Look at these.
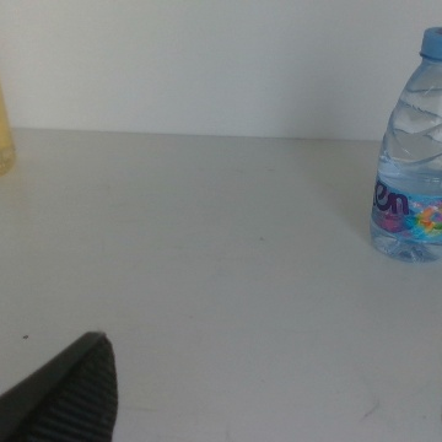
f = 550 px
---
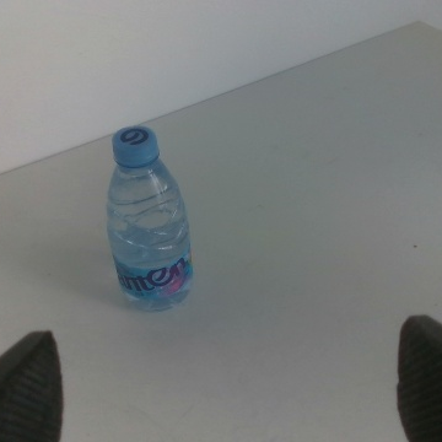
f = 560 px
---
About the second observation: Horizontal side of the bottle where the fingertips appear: right
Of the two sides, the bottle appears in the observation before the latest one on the right.
